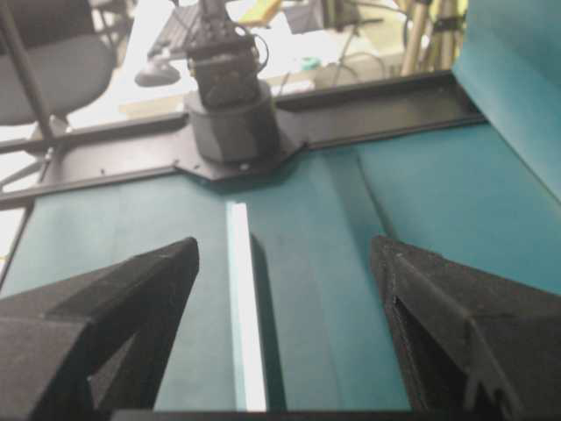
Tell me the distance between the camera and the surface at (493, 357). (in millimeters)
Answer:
78 millimetres
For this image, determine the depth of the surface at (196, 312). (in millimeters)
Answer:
578 millimetres
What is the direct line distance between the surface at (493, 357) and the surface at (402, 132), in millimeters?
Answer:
720 millimetres
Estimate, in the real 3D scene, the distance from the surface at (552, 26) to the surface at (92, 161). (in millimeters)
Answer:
614 millimetres
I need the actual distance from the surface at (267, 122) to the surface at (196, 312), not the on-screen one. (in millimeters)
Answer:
273 millimetres
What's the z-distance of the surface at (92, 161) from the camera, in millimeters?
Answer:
825 millimetres
